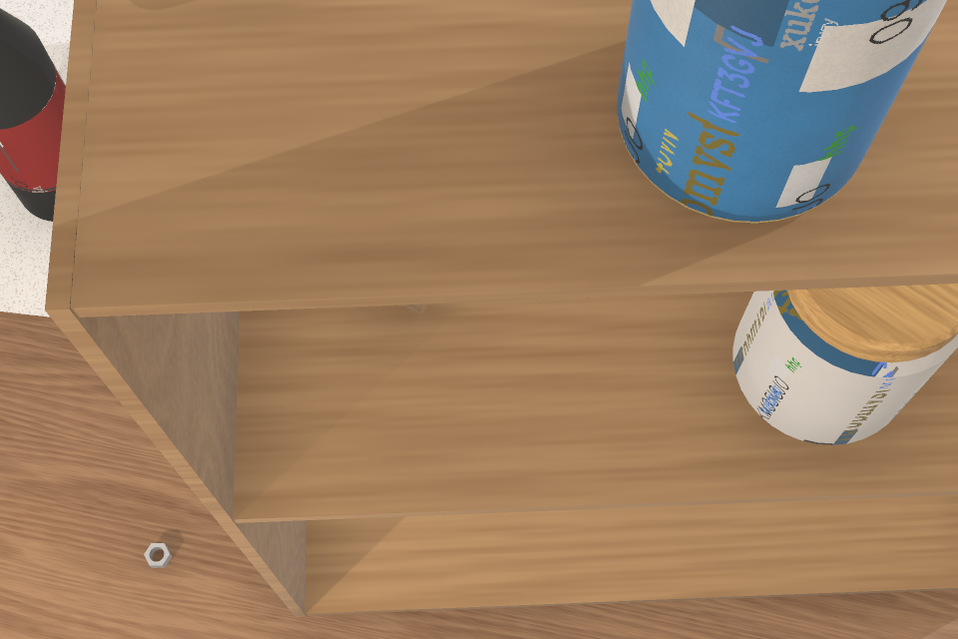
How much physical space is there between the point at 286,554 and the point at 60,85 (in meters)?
0.301

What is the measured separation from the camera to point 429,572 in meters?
0.748

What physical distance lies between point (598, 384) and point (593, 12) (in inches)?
8.84

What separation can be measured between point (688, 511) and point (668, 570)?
3.7cm

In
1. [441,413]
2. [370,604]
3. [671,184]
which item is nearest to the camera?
[671,184]

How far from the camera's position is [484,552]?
752 mm

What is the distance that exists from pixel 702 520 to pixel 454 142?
462mm

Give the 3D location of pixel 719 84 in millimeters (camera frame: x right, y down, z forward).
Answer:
(51, -50, 281)

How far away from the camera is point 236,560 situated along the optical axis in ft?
2.488

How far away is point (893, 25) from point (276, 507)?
350mm

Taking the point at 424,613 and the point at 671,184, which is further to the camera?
the point at 424,613

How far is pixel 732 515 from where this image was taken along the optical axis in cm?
75.9

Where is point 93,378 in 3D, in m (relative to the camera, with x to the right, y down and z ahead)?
(-0.235, 0.036, 0.801)

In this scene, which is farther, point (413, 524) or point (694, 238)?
point (413, 524)

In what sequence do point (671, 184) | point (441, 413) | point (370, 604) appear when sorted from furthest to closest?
point (370, 604) → point (441, 413) → point (671, 184)

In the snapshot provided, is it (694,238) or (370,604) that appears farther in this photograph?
(370,604)

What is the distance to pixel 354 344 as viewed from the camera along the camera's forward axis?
563 millimetres

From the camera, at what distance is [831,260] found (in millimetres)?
333

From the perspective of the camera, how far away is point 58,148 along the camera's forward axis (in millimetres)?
774

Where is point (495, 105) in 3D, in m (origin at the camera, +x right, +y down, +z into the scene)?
(0.004, -0.057, 0.351)

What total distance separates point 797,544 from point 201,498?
0.387 meters

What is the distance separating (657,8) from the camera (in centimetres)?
28.2

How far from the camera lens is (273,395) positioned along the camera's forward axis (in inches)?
21.84
